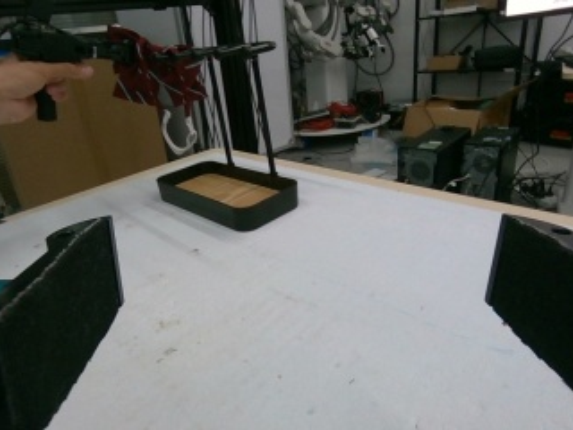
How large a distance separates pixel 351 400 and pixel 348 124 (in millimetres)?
2875

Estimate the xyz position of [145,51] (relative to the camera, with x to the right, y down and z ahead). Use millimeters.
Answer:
(-184, -214, 496)

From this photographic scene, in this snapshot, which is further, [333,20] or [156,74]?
[333,20]

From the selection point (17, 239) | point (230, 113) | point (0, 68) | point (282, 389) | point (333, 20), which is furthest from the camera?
point (333, 20)

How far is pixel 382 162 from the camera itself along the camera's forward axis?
100.87 inches

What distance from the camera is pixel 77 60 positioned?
44.9 centimetres

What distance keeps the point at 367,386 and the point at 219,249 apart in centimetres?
21.5

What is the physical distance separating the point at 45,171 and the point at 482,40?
2.966 meters

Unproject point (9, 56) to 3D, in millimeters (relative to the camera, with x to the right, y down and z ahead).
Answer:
(-333, -191, 444)

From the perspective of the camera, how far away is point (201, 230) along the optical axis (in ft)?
1.468

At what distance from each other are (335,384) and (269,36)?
2575 millimetres

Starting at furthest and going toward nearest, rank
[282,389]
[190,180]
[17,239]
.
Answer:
1. [190,180]
2. [17,239]
3. [282,389]

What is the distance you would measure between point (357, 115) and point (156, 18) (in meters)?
1.564

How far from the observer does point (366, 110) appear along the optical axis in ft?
10.281

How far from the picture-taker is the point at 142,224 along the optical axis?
47.6 centimetres

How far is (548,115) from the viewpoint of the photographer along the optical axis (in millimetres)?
2439

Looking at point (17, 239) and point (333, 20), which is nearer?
point (17, 239)

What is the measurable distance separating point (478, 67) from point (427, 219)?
2.701m

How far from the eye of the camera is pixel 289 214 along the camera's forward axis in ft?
1.529

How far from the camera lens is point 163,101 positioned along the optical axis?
520mm

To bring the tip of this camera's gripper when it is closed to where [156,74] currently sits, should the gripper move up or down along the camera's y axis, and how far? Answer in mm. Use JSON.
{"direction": "up", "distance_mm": 192}

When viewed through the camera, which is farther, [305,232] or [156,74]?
[156,74]

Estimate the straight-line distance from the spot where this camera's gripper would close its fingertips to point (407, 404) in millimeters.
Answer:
163

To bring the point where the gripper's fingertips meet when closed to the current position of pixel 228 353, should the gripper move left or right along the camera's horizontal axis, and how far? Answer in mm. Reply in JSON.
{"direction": "left", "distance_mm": 42}

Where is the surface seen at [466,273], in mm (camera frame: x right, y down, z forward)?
(148, 48, 331)

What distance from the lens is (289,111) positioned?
2756 mm

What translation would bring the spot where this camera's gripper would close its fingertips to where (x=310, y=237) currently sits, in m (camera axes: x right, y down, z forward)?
(0.023, 0.017, 0.297)
